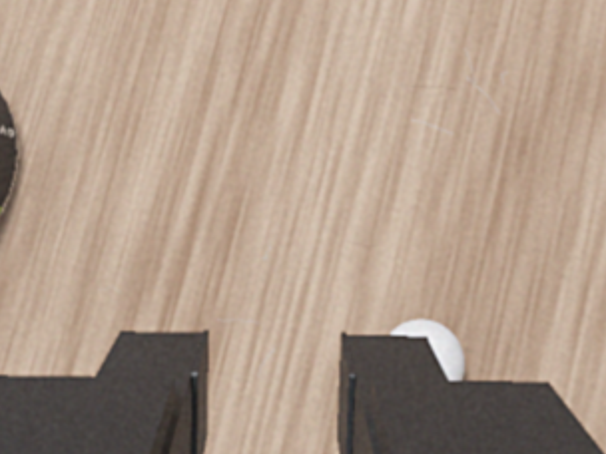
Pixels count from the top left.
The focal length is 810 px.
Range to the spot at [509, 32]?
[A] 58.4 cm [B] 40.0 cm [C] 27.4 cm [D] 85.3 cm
[C]
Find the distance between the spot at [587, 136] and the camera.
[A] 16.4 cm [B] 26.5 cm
[B]
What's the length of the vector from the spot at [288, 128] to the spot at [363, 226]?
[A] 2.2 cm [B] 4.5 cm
[B]
